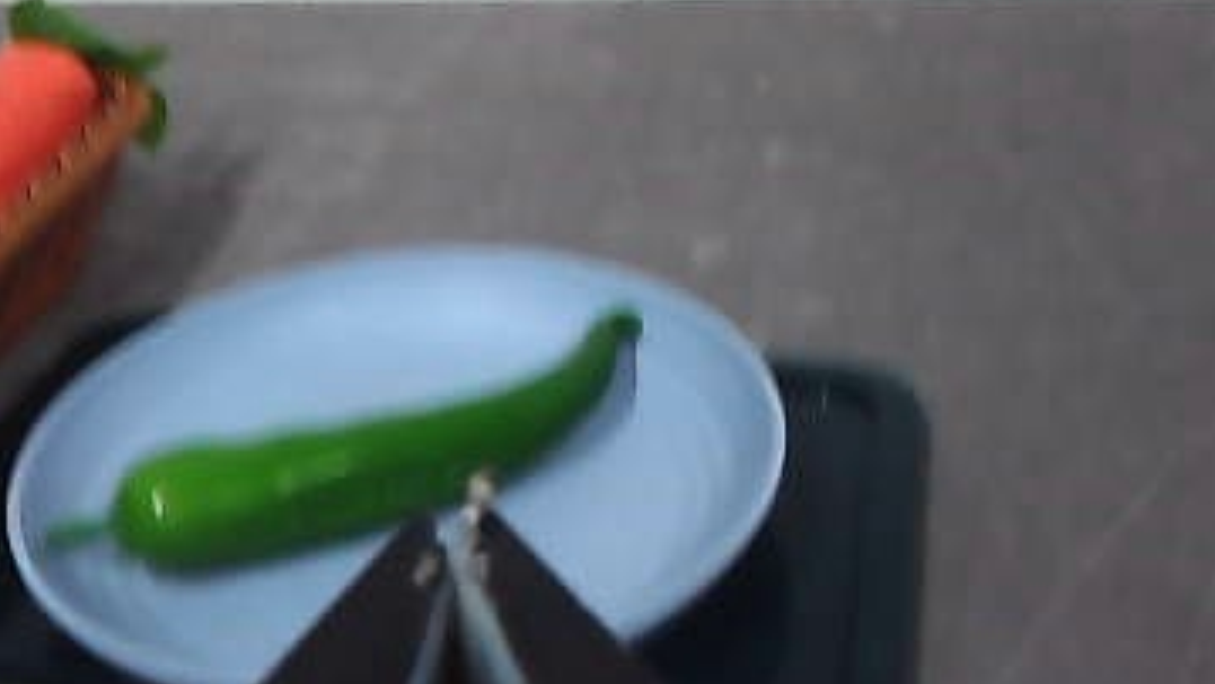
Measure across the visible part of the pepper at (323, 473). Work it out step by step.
Physical size: about 13.7 cm
Opposite edges: (114, 541), (610, 382)
Size in pixels = sqrt((610 - 114)^2 + (541 - 382)^2) = 521 px
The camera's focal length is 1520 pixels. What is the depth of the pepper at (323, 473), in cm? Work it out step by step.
Depth = focal length * physical size / size in pixels = 1520 * 13.7 / 521 = 40.0 cm
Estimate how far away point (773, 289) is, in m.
0.49
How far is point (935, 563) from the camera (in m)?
0.37
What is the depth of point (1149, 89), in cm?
59.9
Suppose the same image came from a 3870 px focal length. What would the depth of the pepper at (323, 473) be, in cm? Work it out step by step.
Depth = focal length * physical size / size in pixels = 3870 * 13.7 / 521 = 101.8 cm
